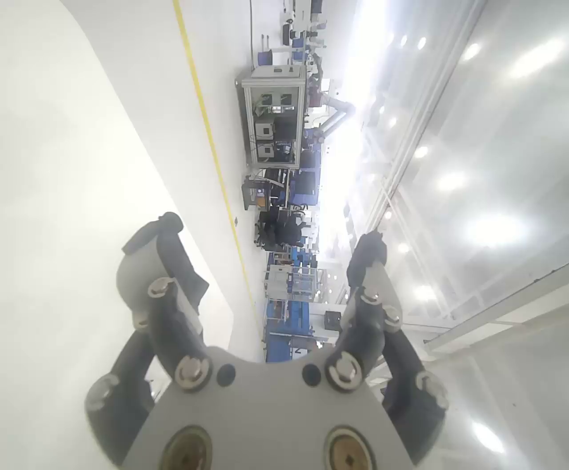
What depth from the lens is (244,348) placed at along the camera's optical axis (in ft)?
14.458

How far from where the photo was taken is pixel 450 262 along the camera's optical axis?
7.607 metres

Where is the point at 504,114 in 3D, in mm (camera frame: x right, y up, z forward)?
(7185, 3695, 6159)

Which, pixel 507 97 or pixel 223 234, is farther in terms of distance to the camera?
pixel 507 97

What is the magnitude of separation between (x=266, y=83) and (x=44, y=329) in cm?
319.0

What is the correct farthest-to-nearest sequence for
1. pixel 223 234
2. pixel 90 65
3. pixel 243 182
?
pixel 243 182
pixel 223 234
pixel 90 65

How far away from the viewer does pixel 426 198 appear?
8790 mm

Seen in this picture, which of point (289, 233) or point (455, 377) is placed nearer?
point (289, 233)

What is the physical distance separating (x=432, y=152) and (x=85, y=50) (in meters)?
11.482

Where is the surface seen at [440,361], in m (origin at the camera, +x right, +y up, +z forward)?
(6.087, -4.666, 7.239)

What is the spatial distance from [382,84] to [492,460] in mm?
13549

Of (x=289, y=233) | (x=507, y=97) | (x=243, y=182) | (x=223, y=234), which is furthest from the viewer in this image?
(x=507, y=97)

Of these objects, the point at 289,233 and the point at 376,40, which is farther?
the point at 376,40

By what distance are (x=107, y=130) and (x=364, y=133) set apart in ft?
39.464

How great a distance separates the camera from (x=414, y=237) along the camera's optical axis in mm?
9319

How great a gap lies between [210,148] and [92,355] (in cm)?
217.6

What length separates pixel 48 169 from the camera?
203mm

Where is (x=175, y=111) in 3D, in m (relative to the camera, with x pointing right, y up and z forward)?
(-0.734, 0.910, 1.480)

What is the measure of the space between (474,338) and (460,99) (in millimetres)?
8399

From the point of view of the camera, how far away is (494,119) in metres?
6.438

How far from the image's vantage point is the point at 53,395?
0.721 feet

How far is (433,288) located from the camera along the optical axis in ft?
26.402

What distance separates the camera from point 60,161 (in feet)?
0.702
